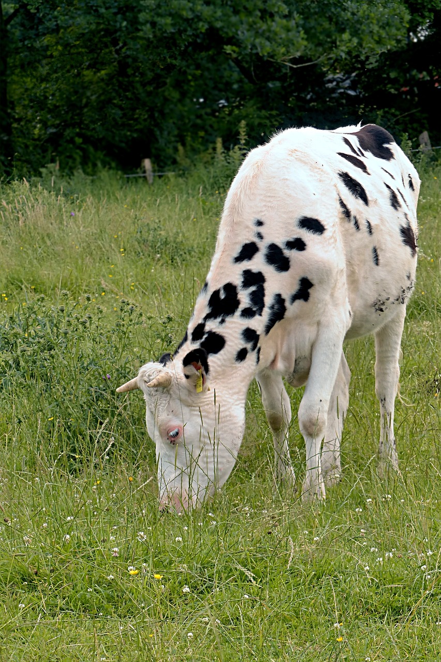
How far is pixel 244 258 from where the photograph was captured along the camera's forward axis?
25.7 feet

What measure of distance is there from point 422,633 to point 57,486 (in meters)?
2.17

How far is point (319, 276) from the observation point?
793cm

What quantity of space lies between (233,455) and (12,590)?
6.24 ft

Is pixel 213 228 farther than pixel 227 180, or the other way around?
pixel 227 180

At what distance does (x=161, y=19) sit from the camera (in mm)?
24406

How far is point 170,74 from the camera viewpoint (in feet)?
96.9

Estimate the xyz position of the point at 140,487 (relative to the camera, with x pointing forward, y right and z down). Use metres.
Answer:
(7.16, -0.38, 0.74)

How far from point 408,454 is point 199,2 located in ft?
52.9

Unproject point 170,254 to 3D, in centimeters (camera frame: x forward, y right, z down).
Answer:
(1664, -55, -83)

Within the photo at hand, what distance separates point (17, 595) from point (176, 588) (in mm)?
622

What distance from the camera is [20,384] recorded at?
9.96 m

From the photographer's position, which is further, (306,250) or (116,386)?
(116,386)

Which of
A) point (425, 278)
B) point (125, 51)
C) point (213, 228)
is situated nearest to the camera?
point (425, 278)

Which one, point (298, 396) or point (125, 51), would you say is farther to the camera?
point (125, 51)

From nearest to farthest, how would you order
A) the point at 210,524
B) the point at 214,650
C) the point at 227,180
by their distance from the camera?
the point at 214,650 < the point at 210,524 < the point at 227,180

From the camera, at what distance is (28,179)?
26.1m

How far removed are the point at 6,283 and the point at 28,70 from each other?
1513cm

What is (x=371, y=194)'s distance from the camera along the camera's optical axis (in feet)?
30.5

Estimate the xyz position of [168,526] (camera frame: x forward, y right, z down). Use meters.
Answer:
(6.75, -0.23, 0.86)

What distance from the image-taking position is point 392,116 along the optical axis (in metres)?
29.0

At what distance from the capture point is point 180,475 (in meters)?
7.22

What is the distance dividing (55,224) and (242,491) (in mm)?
10094
